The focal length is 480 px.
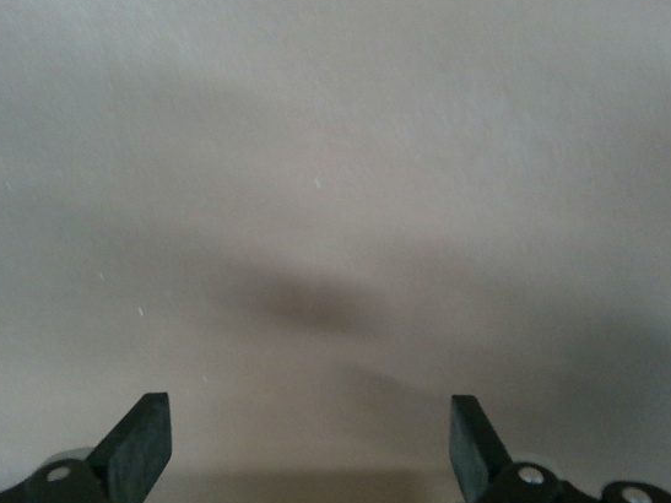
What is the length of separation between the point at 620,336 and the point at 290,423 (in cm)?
17.6

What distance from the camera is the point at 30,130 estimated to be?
21.6 cm

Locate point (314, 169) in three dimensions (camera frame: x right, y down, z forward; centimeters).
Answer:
(-1.0, -3.8, 22.0)

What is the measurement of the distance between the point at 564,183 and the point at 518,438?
13.8cm

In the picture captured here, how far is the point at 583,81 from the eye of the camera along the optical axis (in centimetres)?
20.9

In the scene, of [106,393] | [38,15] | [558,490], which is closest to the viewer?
[558,490]

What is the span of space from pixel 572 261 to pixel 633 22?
0.360ft

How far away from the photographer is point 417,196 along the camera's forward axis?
0.223 metres

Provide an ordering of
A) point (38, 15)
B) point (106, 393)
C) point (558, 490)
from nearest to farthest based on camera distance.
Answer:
point (558, 490) < point (38, 15) < point (106, 393)

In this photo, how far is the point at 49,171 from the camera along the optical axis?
0.221 m

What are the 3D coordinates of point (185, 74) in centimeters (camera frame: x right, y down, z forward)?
(-6.7, -7.9, 21.0)

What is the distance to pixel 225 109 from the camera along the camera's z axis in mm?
213

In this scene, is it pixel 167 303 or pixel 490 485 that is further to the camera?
pixel 167 303

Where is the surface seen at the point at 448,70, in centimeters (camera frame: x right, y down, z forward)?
(5.0, -8.0, 20.8)

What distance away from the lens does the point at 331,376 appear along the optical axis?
0.246m

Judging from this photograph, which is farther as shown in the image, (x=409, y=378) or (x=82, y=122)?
(x=409, y=378)

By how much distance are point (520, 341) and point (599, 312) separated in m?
0.041

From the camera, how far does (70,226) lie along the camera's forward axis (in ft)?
0.745

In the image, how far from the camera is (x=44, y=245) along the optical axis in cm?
23.0

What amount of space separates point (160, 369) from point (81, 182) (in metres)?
0.101

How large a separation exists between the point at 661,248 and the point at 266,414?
0.215m

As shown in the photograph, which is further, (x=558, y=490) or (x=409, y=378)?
(x=409, y=378)

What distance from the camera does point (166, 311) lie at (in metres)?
0.238
